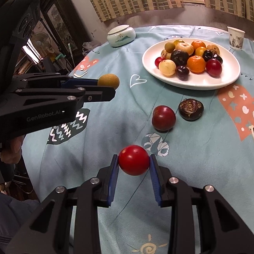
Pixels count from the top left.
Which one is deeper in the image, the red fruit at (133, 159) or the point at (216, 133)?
the point at (216, 133)

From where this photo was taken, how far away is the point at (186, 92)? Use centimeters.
about 21.0 cm

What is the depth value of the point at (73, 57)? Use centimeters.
about 143.8 cm

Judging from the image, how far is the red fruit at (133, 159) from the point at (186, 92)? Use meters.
about 0.181 m

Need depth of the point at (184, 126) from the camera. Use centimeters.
about 18.0 cm

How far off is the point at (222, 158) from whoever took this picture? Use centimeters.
about 13.1 cm

